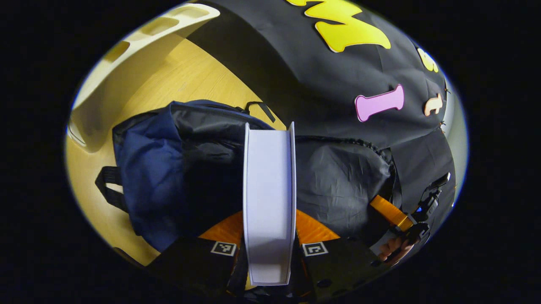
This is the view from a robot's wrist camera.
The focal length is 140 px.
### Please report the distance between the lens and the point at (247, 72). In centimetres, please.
Close to 36.2 centimetres.

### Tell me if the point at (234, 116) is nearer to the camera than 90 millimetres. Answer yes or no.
no

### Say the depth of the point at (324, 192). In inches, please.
Estimated at 6.0 inches.

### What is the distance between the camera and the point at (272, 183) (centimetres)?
10.7 centimetres, roughly.

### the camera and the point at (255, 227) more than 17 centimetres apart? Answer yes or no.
no

